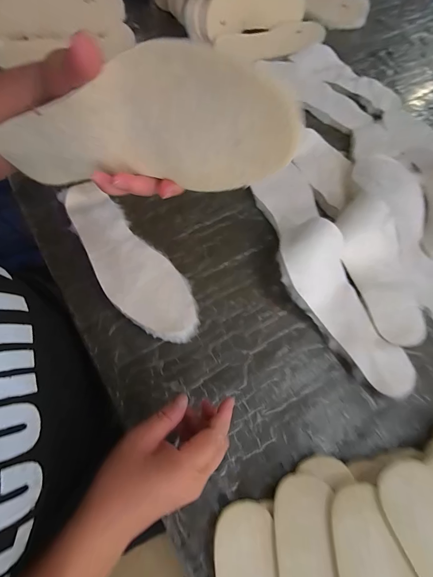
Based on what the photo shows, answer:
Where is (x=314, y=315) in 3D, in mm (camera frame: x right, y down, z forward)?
(130, 36, 378)

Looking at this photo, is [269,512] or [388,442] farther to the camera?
[388,442]

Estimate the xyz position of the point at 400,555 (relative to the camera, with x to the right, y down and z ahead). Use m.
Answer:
(0.162, 0.235, 0.251)

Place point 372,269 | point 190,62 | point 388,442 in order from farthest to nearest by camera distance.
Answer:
point 372,269 > point 388,442 > point 190,62

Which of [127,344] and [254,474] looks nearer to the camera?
[254,474]

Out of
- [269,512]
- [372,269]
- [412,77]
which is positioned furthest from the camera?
[412,77]

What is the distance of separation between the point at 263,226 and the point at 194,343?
223 mm

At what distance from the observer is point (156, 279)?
38.5cm

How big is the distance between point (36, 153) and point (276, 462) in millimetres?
398

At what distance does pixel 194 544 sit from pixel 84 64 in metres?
0.40

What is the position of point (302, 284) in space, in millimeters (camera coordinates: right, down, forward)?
(113, -6, 374)

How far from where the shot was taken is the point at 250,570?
0.27 metres

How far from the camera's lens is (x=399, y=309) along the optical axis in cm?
39.0

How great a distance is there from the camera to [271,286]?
41.5cm

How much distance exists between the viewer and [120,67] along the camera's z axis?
179 millimetres

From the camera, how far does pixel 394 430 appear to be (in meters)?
0.34

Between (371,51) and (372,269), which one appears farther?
(371,51)

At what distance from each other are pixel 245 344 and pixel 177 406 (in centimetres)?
14.1

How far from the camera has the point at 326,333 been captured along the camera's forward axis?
14.89 inches

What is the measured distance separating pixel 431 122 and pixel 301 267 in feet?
1.65

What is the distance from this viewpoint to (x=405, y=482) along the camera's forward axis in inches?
10.80

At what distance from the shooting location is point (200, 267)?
424 millimetres

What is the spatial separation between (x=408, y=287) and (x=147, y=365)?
0.37 metres
